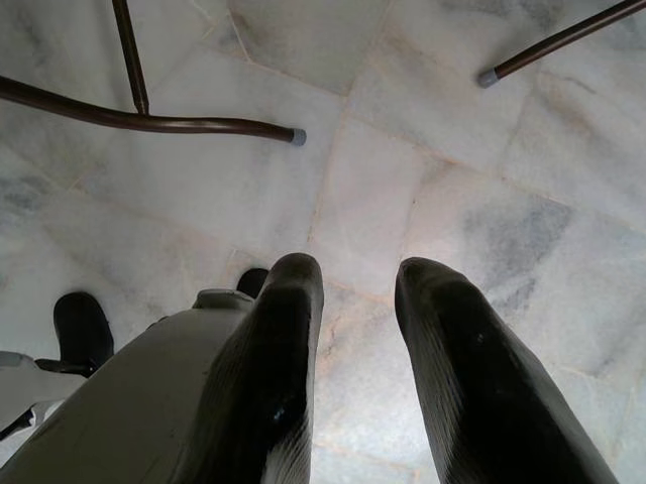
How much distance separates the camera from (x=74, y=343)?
59.0cm

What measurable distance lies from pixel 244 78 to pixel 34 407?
52.8 centimetres

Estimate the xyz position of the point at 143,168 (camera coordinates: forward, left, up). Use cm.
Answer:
(64.9, 28.4, 10.9)

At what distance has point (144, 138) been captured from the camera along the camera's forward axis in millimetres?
652

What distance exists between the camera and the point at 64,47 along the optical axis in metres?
0.660

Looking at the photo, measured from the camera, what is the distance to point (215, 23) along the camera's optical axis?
0.672 meters

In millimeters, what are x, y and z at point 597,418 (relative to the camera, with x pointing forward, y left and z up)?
(655, -440, -291)

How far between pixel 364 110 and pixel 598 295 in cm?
48.6

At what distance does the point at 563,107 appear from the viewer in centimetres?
68.3

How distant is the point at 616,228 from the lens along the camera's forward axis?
2.207 feet

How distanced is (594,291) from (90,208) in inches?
32.23

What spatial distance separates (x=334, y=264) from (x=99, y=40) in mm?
526

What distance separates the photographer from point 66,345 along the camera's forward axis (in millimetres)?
591

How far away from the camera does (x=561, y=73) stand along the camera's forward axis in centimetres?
68.7

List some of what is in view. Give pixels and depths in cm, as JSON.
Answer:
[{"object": "floor", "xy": [454, 152], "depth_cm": 67.0}]
